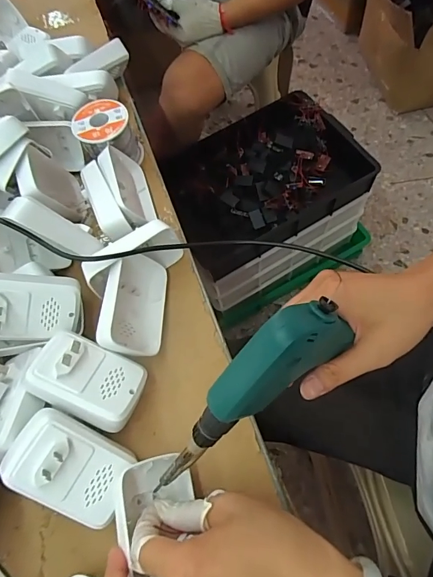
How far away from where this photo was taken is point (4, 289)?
0.346 metres

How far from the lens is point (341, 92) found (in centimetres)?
145.8

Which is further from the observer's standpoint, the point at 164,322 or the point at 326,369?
the point at 164,322

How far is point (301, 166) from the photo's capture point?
0.969 m

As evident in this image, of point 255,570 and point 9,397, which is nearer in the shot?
point 255,570

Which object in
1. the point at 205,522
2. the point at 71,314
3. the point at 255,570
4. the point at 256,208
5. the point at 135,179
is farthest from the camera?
the point at 256,208

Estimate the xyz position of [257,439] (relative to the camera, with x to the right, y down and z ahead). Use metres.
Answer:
(0.036, 0.130, 0.350)

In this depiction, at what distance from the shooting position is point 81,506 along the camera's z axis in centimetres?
31.1

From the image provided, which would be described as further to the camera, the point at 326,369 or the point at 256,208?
the point at 256,208

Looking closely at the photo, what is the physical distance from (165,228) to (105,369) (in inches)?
5.44

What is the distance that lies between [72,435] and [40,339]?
0.100 metres

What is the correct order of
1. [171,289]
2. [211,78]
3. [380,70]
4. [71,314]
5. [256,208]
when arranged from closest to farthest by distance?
[71,314] < [171,289] < [211,78] < [256,208] < [380,70]

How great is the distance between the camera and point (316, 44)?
1.568m

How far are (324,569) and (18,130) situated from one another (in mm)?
422

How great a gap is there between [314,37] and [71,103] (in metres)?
1.490

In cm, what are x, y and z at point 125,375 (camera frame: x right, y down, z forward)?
(-7.8, 7.5, 35.3)

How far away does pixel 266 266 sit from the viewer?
1.018 meters

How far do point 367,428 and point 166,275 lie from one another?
0.328 metres

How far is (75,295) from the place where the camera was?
37.1cm

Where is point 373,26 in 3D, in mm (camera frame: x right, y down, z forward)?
(541, -909, 1291)

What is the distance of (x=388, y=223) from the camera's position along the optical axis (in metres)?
1.239

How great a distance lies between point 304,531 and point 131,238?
0.906 ft

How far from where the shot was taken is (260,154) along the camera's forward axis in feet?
3.124
